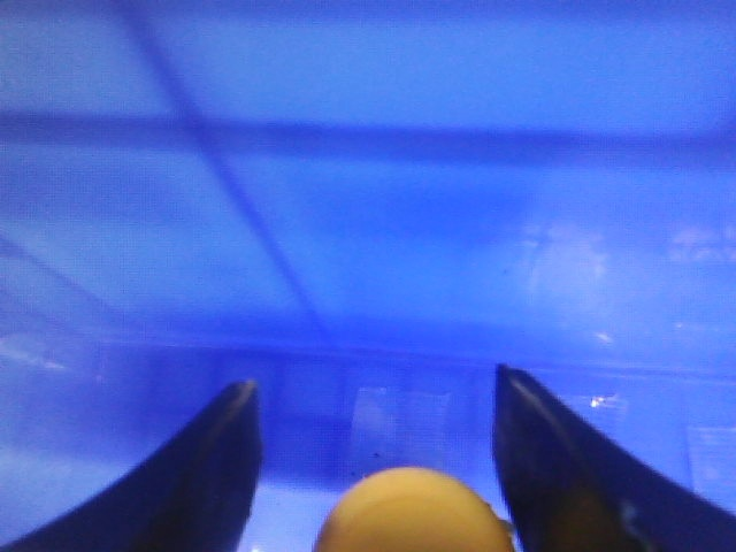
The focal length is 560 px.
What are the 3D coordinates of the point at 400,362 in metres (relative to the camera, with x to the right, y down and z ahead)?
(0.012, 0.034, 0.192)

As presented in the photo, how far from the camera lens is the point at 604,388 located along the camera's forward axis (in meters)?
0.185

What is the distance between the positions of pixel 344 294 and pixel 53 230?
6.7 cm

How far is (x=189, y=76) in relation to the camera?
2.93 inches

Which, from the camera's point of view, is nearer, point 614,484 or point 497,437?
point 614,484

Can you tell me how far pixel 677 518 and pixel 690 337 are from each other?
0.097 meters

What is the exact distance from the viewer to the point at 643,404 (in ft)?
0.600

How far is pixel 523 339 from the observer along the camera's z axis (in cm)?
16.3

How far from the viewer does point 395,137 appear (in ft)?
0.268

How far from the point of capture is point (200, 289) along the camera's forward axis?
0.491ft

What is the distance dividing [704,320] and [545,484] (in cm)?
7.4

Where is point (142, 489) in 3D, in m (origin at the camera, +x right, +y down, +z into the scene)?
(-0.030, 0.030, 0.076)

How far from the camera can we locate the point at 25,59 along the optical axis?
7.5 cm

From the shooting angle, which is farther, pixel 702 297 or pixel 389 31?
pixel 702 297

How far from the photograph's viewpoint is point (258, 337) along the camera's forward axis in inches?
7.34

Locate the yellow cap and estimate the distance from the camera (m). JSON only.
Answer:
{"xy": [414, 515], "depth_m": 0.104}

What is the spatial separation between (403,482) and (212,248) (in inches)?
2.47

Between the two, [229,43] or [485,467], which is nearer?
[229,43]
